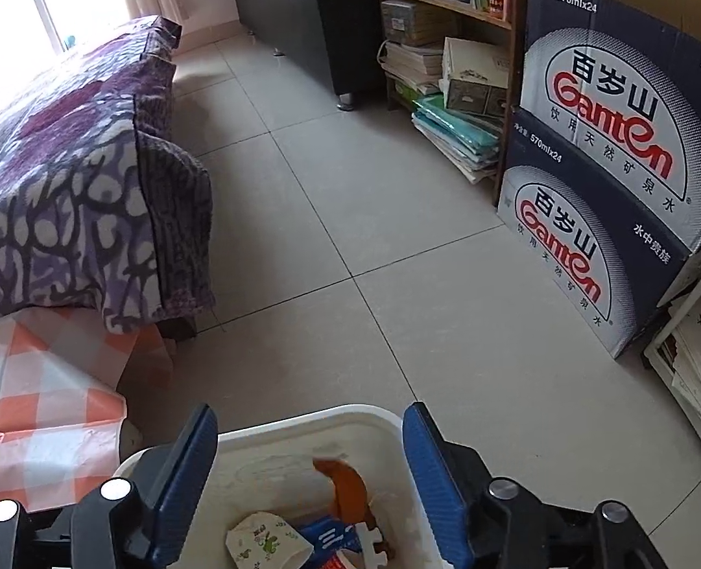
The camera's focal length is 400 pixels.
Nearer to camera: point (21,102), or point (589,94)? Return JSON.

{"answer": "point (589,94)"}

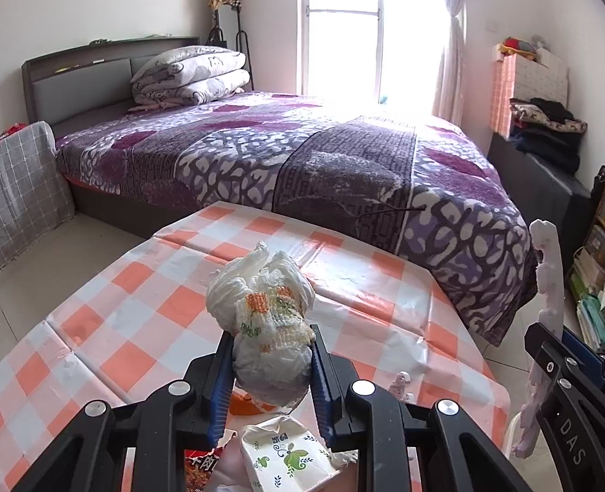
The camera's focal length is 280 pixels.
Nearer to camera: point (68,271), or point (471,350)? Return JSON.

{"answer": "point (471,350)"}

